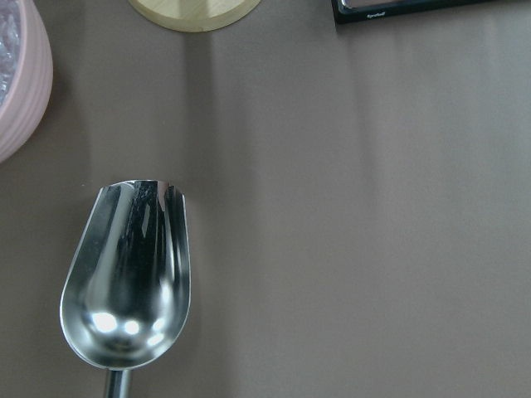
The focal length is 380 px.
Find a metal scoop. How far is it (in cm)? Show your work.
Position in the image: (126, 296)
Endpoints: (104, 368), (162, 182)
Apparent size = √((162 - 104)² + (368 - 182)²) = 195 px
True size ≈ 14.6 cm
Distance from the camera = focal length · true size / apparent size = 380 · 14.6 / 195 = 28.5 cm
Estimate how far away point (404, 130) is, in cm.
33.1
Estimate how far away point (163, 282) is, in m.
0.296
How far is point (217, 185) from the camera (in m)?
0.328
